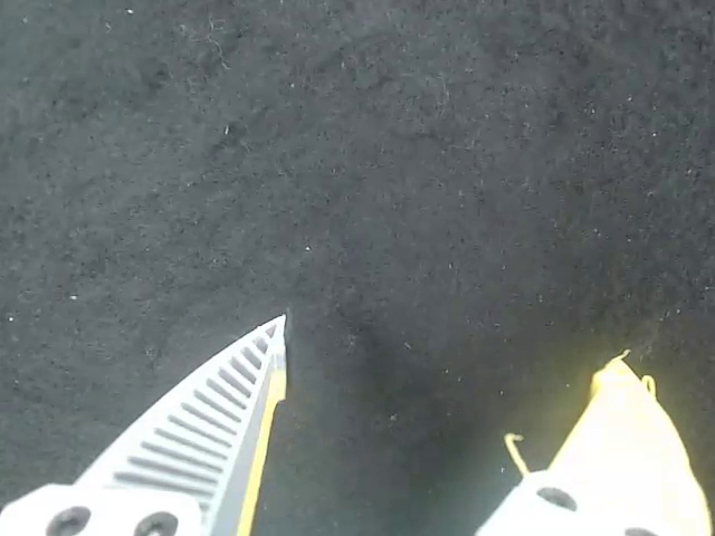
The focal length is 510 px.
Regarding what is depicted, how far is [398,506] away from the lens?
0.18 m

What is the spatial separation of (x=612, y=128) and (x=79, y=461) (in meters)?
0.21

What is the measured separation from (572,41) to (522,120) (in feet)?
0.10

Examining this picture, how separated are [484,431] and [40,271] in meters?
0.16

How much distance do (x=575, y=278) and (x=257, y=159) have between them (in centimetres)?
11.3

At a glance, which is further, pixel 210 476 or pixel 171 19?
pixel 171 19

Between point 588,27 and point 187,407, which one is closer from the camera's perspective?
point 187,407

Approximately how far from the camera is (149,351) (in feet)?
0.55

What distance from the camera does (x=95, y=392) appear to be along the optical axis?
0.17 meters

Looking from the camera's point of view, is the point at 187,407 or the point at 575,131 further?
the point at 575,131

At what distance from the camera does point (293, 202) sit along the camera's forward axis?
16.6cm

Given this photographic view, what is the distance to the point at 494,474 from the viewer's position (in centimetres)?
17.8

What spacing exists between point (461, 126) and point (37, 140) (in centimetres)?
13.6

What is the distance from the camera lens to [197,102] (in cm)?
16.2

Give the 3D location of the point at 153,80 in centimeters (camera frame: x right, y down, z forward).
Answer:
(-6.0, -5.7, 16.1)

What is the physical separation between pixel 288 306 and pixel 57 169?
85 mm

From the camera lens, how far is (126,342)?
168 millimetres

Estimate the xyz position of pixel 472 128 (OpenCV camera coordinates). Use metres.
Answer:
(0.042, -0.044, 0.167)

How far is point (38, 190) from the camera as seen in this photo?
16.3 centimetres

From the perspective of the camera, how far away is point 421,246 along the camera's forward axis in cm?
16.9

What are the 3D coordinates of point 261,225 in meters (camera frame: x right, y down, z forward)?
(-0.027, -0.012, 0.167)
